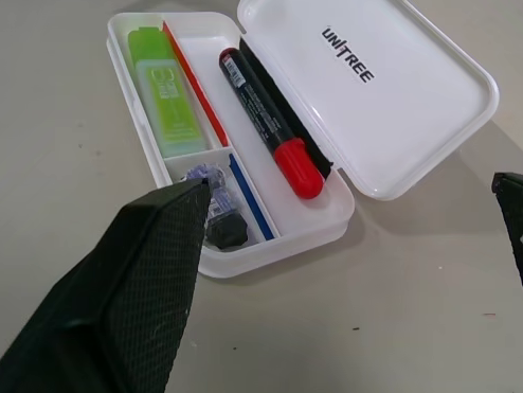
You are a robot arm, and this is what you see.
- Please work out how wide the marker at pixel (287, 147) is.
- 1.7 centimetres
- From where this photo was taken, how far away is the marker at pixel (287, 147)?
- 23.4 centimetres
